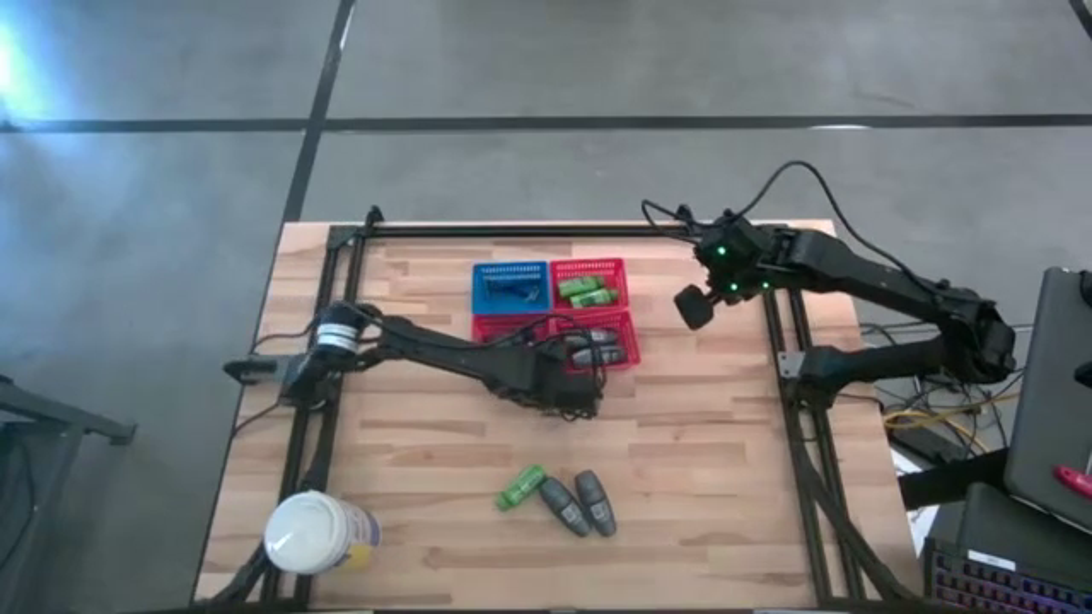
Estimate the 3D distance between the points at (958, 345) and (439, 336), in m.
0.653
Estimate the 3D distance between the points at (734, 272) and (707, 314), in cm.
7.7
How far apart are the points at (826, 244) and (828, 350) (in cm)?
26.6
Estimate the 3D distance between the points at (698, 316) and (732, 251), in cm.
12.5
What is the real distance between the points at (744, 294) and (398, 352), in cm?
50.9
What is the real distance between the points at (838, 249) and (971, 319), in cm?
16.6
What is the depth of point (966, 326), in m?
0.647
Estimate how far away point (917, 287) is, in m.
0.669
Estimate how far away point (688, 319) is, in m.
0.847
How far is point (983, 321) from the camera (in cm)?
69.6
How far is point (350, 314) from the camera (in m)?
0.720
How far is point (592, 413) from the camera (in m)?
0.899
